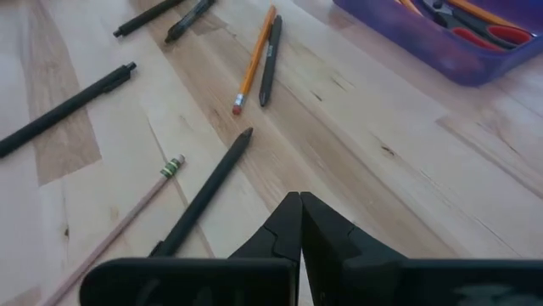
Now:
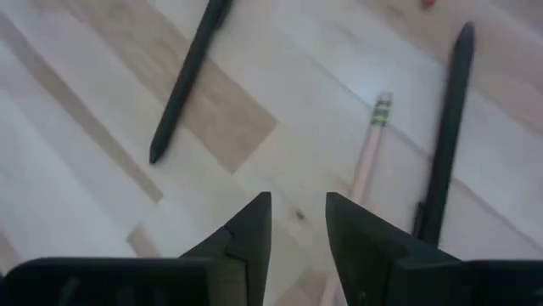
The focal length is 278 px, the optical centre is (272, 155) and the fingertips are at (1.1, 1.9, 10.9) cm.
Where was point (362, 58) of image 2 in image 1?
[180, 133]
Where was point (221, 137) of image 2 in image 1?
[53, 157]
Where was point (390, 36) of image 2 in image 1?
[205, 125]
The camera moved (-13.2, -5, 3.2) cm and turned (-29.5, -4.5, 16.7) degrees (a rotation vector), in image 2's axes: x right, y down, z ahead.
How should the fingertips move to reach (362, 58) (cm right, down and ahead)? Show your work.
Same point in image 1: (180, 133)
Lens distortion: small
With the camera's turn undone = (180, 133) rotated by (29.5, 4.5, -16.7) degrees = (165, 4)
Parallax in x = 165 - 362 = -197 px
Pixels from centre = 165 - 272 = -107 px
Depth = (focal length * move right - pixels from centre * move ahead) / parallax = (278 * (-13.2) - (-107) * 3.2) / (-197) = (-3669.6 - (-342.4)) / (-197) = -3327.2 / (-197) = 16.9 cm
Right of the camera = (x - centre x) * depth / focal length = (362 - 272) * 16.9 / 278 = 5.5 cm
Down from the camera = (y - centre y) * depth / focal length = (58 - 155) * 16.9 / 278 = -5.9 cm
Offset = (right, down, depth) - fingertips = (5.5, -5.9, 16.9) - (1.1, 1.9, 10.9) = (4.4, -7.8, 6.0) cm
Between the fingers? no
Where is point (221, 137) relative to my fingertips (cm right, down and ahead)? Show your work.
Same point in image 1: (53, 157)
Lens distortion: small
With the camera's turn undone = (53, 157) rotated by (29.5, 4.5, -16.7) degrees = (61, 74)
Parallax in x = 61 - 221 = -160 px
Pixels from centre = 61 - 272 = -211 px
Depth = (focal length * move right - pixels from centre * move ahead) / parallax = (278 * (-13.2) - (-211) * 3.2) / (-160) = (-3669.6 - (-675.2)) / (-160) = -2994.4 / (-160) = 18.7 cm
Right of the camera = (x - centre x) * depth / focal length = (221 - 272) * 18.7 / 278 = -3.4 cm
Down from the camera = (y - centre y) * depth / focal length = (137 - 155) * 18.7 / 278 = -1.2 cm
Offset = (right, down, depth) - fingertips = (-3.4, -1.2, 18.7) - (1.1, 1.9, 10.9) = (-4.5, -3.1, 7.8) cm
Between the fingers? no
